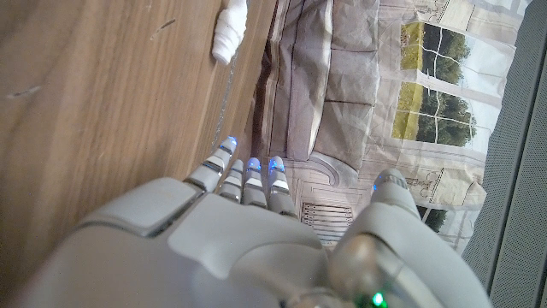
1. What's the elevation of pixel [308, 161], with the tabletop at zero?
21.7 centimeters.
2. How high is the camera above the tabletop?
11.6 centimeters.
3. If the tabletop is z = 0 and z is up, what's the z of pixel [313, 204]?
25.5 centimeters.
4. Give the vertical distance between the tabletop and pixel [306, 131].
19.0 centimeters.
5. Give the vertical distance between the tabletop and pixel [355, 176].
38.0 centimeters.
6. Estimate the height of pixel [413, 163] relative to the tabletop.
51.7 centimeters.
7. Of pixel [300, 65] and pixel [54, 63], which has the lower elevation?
Pixel [54, 63].
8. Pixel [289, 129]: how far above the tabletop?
13.6 centimeters.
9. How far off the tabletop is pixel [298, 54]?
10.7 centimeters.
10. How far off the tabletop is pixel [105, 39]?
0.0 centimeters.
